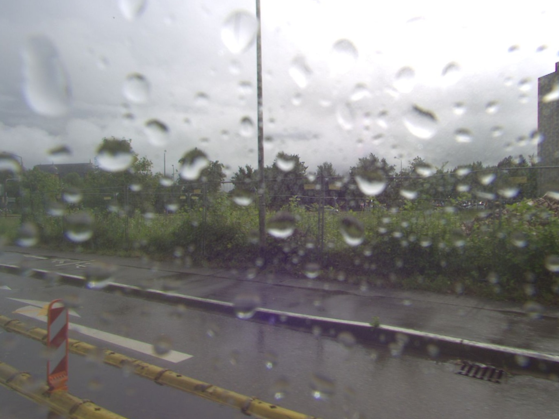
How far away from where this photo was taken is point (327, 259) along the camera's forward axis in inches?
334

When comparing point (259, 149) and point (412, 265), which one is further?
point (259, 149)

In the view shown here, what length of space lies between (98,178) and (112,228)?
40.1 ft

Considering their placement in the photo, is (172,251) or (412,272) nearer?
(412,272)

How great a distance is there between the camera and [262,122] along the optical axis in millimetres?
8734

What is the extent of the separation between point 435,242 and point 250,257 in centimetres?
429

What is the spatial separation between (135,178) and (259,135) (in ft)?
56.3

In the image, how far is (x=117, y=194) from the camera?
23.1 m

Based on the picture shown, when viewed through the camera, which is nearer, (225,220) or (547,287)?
(547,287)

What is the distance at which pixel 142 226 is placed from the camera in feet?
41.7

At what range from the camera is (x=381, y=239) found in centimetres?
760

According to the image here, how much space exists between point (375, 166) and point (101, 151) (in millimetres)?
49997

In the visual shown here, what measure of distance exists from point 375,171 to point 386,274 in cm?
6142

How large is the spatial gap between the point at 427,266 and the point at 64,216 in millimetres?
12746

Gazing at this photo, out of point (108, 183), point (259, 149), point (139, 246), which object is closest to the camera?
point (259, 149)

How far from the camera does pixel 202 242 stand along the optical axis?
1078 cm

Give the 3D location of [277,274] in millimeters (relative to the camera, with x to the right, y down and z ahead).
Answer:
(-28, 1334, 8512)

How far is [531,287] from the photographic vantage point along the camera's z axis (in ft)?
19.9

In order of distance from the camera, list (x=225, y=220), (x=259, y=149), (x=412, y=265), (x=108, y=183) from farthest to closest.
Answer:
(x=108, y=183)
(x=225, y=220)
(x=259, y=149)
(x=412, y=265)

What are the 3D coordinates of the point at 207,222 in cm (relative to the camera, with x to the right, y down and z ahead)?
(-187, 32, 1068)

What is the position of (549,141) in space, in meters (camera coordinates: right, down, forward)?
(47.18, -11.48, 65.95)

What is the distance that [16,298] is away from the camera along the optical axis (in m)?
7.20

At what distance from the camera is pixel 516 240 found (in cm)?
631
